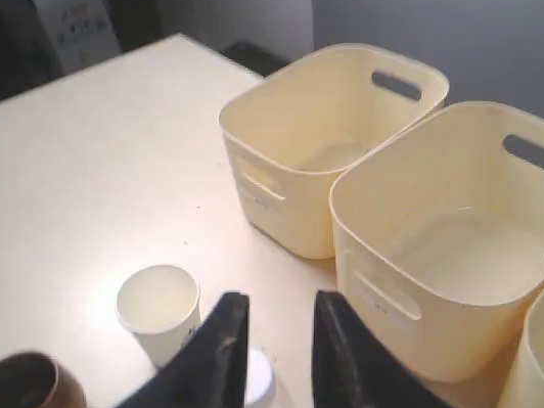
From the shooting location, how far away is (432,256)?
56.2 centimetres

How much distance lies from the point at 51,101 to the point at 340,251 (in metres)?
0.652

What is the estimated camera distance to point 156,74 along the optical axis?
93.2cm

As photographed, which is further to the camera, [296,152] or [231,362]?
[296,152]

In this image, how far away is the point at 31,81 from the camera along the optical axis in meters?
1.853

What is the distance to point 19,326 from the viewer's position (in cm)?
53.3

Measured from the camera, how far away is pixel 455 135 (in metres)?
0.538

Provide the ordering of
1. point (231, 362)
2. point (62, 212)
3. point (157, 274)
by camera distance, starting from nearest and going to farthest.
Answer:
point (231, 362), point (157, 274), point (62, 212)

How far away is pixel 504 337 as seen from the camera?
1.293ft

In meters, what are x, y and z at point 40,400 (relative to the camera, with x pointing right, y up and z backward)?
(-0.200, -0.170, -0.450)

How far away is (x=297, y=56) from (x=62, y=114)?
2.153 feet

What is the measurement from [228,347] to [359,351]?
23 millimetres

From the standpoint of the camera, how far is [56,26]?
1.560m

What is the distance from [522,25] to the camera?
0.783 metres

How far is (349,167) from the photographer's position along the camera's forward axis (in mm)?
458

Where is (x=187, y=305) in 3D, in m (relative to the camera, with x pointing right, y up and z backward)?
(-0.082, -0.099, -0.498)

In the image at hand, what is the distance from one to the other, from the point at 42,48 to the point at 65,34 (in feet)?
0.387

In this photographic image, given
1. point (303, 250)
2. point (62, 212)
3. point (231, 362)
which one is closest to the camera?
point (231, 362)

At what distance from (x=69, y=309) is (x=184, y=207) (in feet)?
0.605

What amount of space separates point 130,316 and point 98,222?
215 mm

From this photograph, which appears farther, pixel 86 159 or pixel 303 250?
pixel 86 159

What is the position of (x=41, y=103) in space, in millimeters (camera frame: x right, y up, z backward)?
(-393, 171, -873)

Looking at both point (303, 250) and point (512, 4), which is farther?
point (512, 4)
